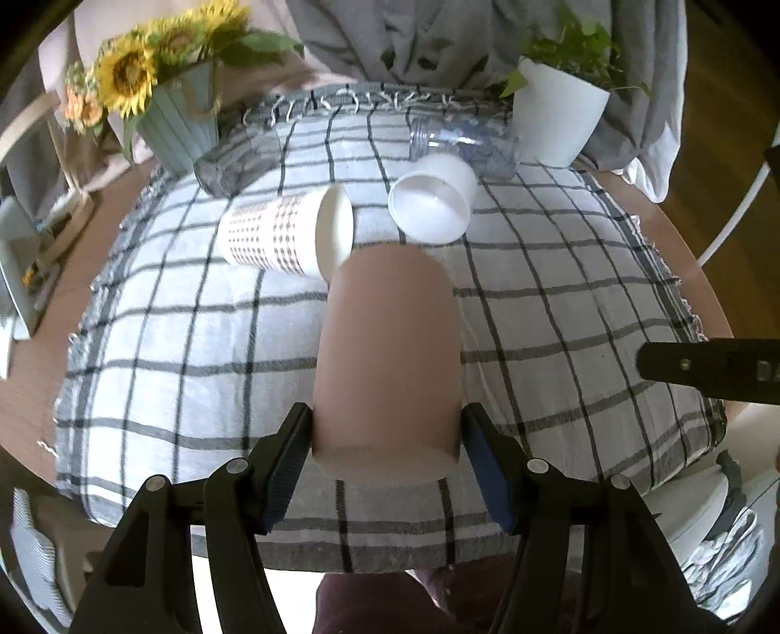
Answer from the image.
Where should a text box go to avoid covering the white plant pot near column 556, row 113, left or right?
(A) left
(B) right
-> A
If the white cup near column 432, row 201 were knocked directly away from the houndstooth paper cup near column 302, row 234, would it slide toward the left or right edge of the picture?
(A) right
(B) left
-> A
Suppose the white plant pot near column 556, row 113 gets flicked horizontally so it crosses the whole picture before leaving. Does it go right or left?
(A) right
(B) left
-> B
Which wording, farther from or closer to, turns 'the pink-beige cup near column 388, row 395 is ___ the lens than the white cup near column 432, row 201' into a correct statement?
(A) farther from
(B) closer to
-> B
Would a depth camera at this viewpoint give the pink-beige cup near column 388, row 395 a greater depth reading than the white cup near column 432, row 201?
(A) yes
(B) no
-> B
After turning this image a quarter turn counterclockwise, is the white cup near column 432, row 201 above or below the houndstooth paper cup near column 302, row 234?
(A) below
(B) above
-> B
